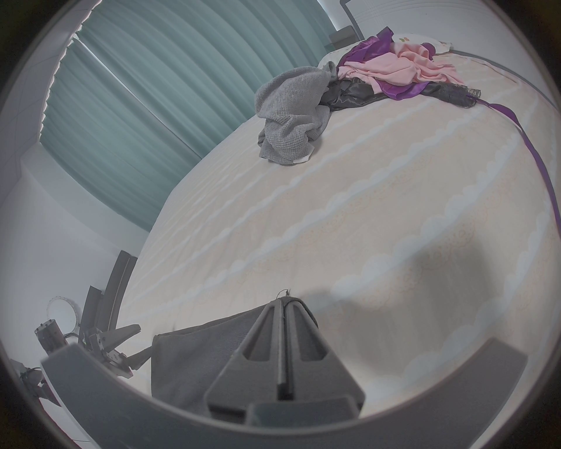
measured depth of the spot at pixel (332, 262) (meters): 0.121
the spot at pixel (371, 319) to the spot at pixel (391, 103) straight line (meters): 0.331
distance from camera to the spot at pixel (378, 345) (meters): 0.071
